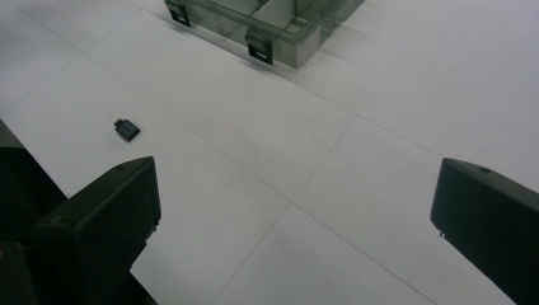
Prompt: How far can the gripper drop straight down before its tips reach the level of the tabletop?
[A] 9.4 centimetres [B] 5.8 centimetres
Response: A

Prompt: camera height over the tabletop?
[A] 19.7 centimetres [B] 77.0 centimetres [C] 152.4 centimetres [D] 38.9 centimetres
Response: A

